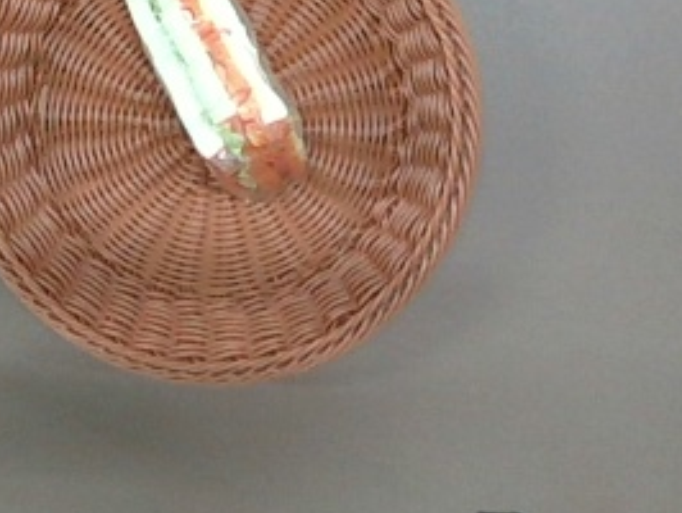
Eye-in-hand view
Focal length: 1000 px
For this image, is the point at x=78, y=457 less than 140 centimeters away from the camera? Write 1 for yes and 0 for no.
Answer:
1
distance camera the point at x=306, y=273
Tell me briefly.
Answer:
Approximately 60.1 centimeters.
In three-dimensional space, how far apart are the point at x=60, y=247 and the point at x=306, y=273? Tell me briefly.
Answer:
They're about 14.7 centimeters apart.
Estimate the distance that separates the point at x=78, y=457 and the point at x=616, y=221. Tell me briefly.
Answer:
37.0 centimeters or so.
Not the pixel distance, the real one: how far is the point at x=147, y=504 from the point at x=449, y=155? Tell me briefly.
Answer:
I'd say 29.9 centimeters.
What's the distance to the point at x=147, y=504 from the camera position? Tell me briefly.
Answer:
I'd say 64.5 centimeters.
